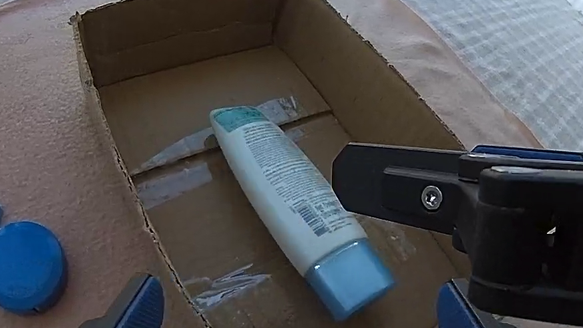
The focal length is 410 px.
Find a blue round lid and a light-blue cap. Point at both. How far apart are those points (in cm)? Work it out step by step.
Blue round lid: at (23, 268), depth ≈ 17.0 cm
Light-blue cap: at (351, 279), depth ≈ 19.3 cm
Offset in the image plane ≈ 16.5 cm
Depth offset = 19.3 − 17.0 = 2.3 cm
Straight-line distance = √(offset in the image plane² + depth offset²) = √(16.5² + 2.3²) = 16.7 cm
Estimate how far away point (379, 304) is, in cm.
22.5
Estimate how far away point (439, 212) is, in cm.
8.8
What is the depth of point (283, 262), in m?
0.225
